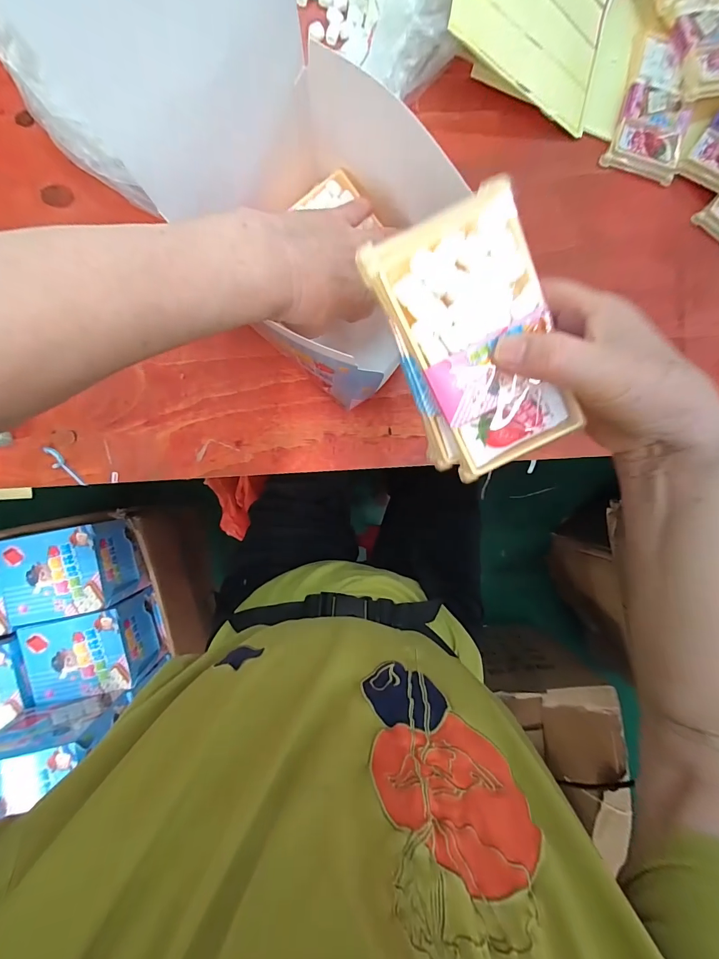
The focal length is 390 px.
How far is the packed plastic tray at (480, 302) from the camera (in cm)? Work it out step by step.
Edges: (431, 216), (523, 457)
Real size ≈ 14.3 cm
Size in pixels = √((523 − 431)² + (457 − 216)²) = 258 px
Depth = focal length × real size ÷ size in pixels = 390 × 14.3 ÷ 258 = 21.6 cm
